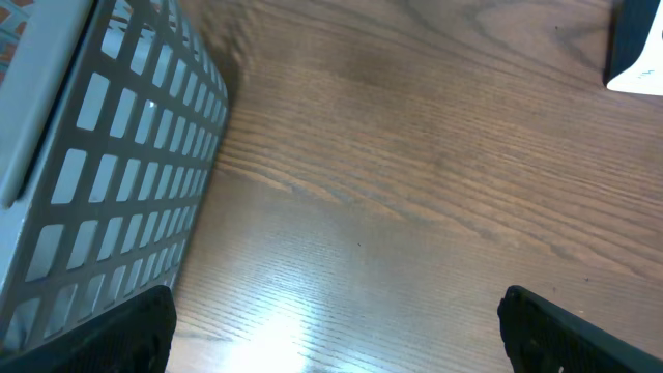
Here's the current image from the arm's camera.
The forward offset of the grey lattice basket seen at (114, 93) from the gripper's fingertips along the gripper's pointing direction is 10cm.
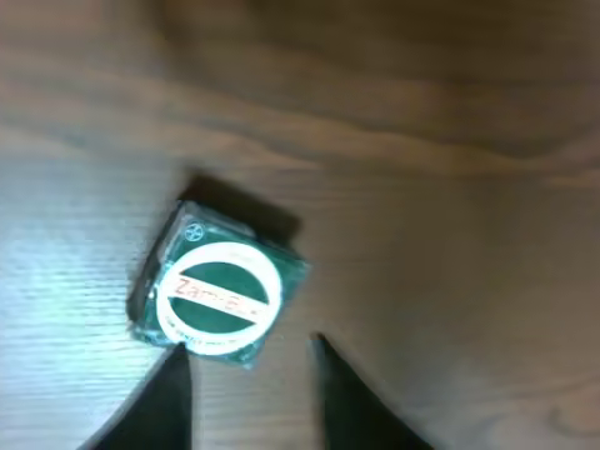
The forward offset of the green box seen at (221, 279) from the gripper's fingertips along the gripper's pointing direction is 8cm.
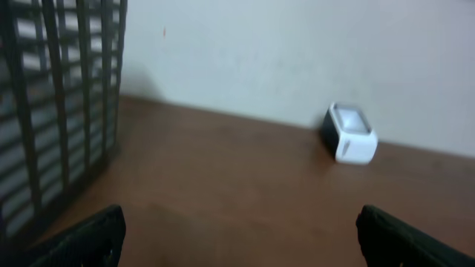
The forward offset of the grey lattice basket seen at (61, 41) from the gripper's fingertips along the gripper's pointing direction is 15cm.
